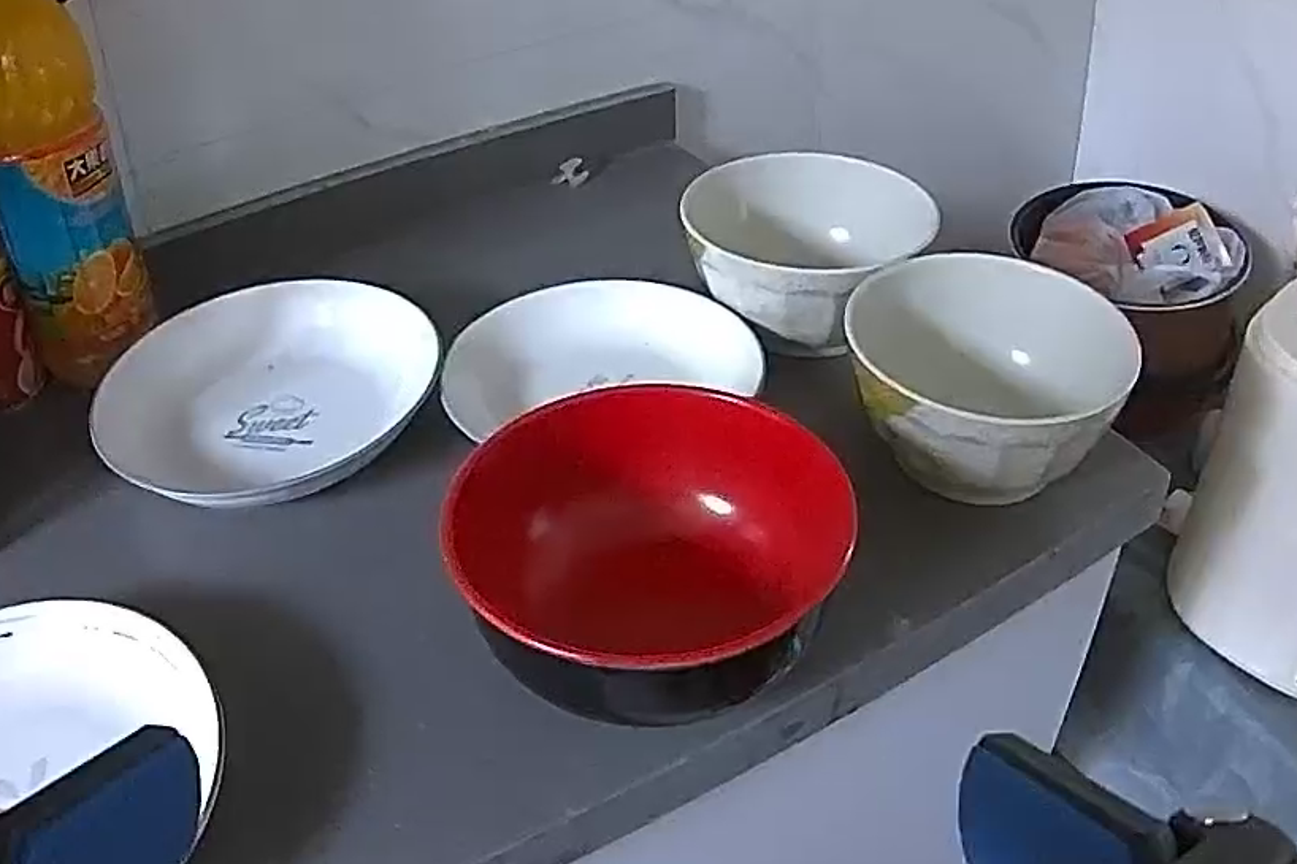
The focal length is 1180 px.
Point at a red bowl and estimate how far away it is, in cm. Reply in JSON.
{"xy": [649, 544], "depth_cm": 53.9}
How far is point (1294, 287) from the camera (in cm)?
72.8
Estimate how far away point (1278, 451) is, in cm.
68.1
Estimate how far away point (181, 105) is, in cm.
72.7
